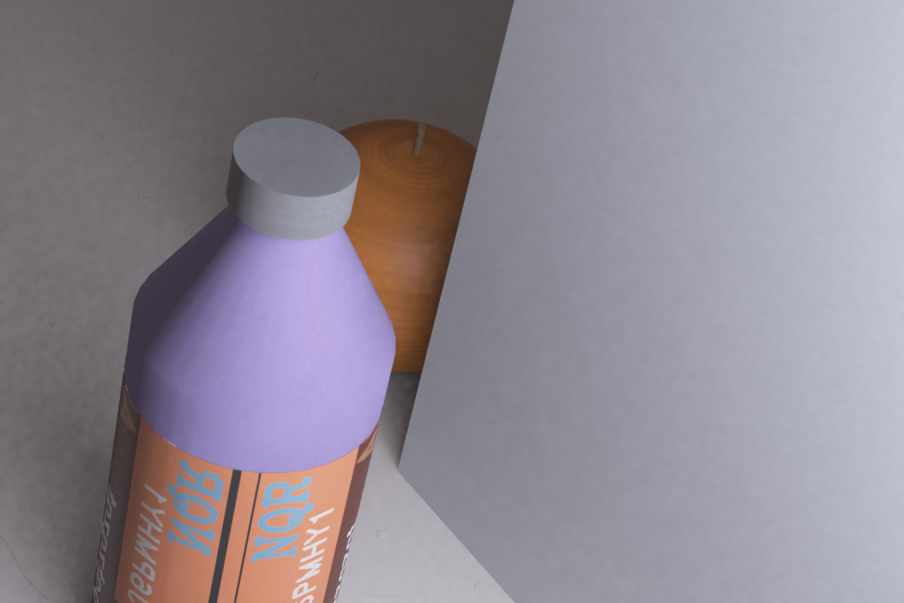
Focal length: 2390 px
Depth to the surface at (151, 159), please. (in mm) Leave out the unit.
836
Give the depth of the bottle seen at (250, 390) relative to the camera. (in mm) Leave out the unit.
567
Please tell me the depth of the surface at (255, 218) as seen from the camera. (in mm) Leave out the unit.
554
